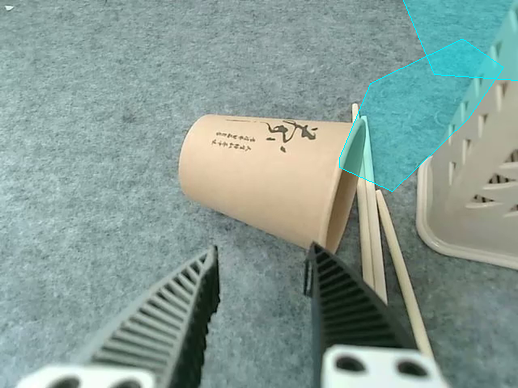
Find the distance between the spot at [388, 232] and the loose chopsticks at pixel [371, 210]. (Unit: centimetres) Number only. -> 1.6
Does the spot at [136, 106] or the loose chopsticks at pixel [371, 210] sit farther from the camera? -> spot at [136, 106]
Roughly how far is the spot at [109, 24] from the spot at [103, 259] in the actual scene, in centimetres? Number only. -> 22.1
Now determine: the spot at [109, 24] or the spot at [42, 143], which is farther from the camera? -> spot at [109, 24]
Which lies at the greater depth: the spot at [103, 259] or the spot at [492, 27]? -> spot at [492, 27]
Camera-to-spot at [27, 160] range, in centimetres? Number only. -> 25.4
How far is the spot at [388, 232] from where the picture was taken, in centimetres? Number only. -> 20.9
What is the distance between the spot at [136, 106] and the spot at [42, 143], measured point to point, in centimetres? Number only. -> 7.0
